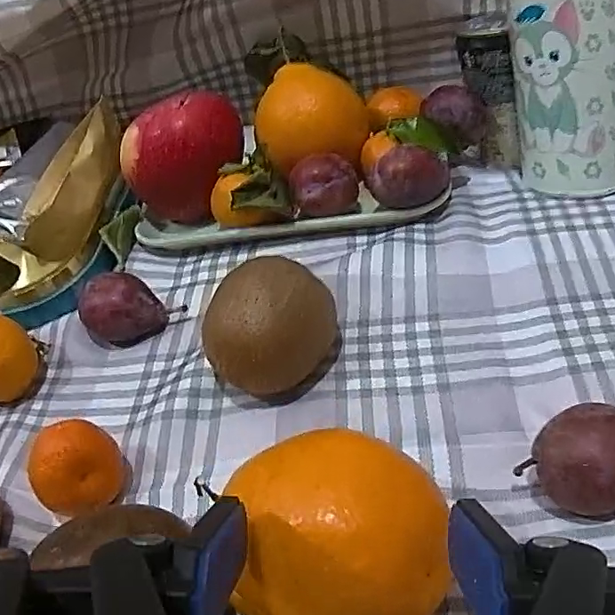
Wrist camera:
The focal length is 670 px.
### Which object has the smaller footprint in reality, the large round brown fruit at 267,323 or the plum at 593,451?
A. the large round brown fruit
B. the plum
B.

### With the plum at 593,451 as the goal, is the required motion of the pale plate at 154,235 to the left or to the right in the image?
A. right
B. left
A.

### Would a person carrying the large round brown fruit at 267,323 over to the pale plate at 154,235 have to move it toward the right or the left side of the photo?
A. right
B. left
B.

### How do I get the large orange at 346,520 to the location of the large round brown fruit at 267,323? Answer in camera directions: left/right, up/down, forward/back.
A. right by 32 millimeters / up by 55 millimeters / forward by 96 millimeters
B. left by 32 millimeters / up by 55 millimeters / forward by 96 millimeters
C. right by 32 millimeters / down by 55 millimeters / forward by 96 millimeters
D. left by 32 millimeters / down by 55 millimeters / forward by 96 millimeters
B.

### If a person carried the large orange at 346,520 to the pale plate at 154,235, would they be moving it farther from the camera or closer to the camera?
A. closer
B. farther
B.

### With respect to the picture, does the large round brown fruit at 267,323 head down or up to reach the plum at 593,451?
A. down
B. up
A.

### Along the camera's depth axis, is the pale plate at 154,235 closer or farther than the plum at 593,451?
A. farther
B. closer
A.

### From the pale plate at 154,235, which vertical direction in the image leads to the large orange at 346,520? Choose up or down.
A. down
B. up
A.

